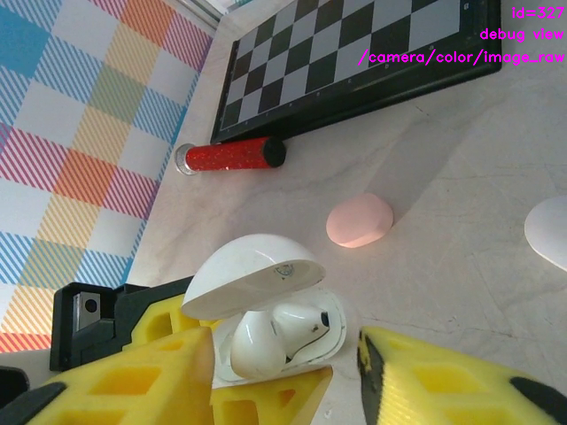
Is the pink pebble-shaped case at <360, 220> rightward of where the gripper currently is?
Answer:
yep
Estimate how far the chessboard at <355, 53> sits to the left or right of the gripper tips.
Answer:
right 7.2 centimetres
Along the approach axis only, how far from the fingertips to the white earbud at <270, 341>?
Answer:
0.9 centimetres
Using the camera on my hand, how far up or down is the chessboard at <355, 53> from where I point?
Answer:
up 6.3 centimetres
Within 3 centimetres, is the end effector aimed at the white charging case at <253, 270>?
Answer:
yep
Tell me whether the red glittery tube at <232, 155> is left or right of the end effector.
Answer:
left
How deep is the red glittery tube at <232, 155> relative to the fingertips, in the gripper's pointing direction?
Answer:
37.4 centimetres
